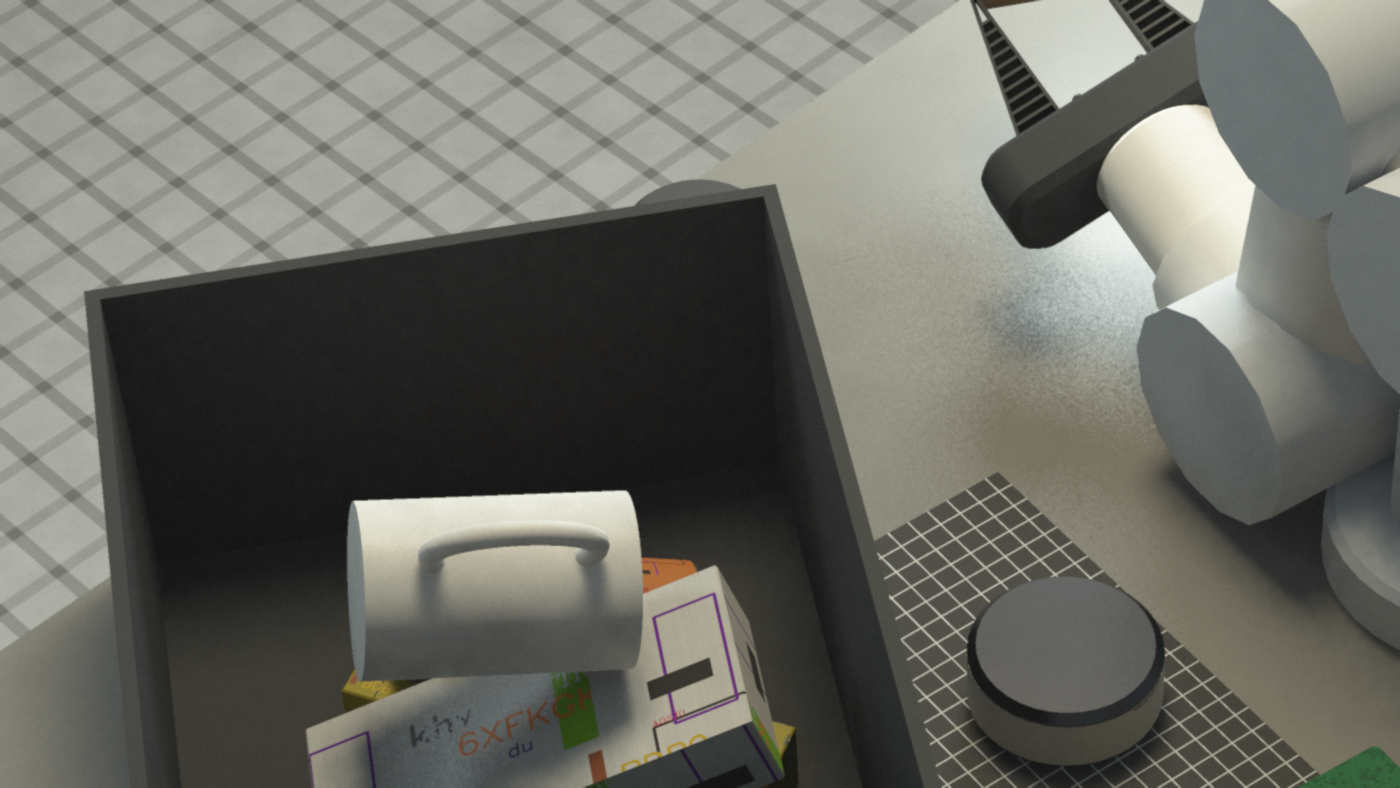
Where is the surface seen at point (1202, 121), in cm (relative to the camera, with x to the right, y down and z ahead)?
(22.9, -12.4, 185.8)

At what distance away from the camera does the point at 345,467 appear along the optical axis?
5.993ft

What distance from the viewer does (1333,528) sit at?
1787mm

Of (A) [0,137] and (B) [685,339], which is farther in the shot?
(A) [0,137]

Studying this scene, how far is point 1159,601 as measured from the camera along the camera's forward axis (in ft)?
5.92

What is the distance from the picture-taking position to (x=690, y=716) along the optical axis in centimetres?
164.8

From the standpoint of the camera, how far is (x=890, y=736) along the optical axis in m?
1.60

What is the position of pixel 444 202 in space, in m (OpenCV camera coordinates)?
(-0.206, -0.154, 3.276)

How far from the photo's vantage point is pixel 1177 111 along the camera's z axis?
6.095 feet

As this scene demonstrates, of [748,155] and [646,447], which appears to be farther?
[748,155]

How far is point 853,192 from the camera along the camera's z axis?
2.00 metres

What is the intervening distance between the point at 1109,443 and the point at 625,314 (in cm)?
24.4

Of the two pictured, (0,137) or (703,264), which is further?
(0,137)

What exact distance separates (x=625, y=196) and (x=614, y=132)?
7.8 cm

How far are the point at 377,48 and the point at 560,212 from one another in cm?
26.4

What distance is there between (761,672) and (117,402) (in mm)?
304

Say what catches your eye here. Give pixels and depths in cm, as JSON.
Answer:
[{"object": "box", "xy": [579, 717], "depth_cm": 167.2}, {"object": "mug", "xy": [494, 585], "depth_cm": 162.1}]

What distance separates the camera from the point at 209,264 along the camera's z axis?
10.628 feet
